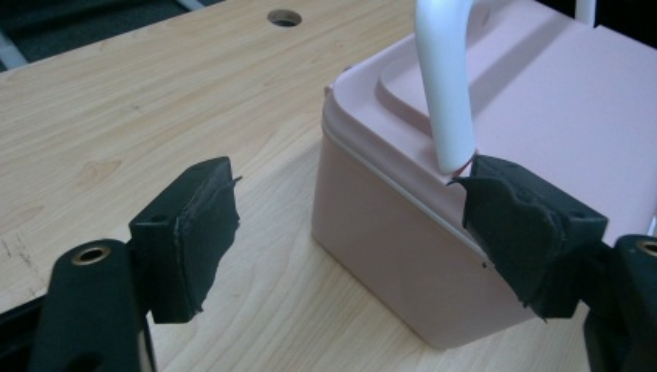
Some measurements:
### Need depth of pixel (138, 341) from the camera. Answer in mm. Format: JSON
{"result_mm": 50}

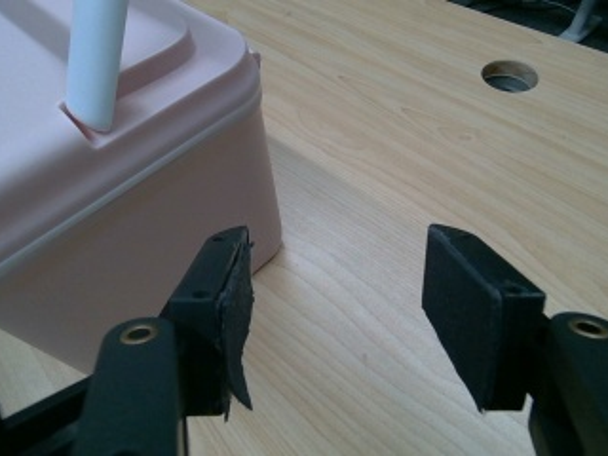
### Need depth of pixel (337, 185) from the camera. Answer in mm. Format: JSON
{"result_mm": 321}

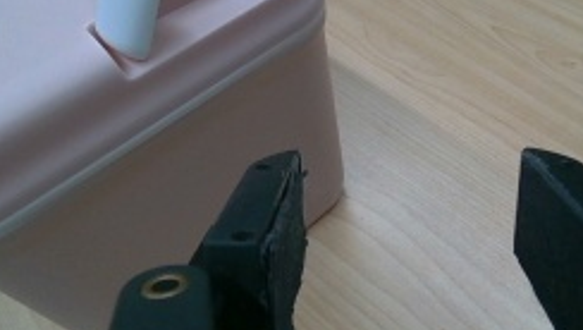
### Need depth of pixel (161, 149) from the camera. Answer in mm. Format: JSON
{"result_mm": 183}

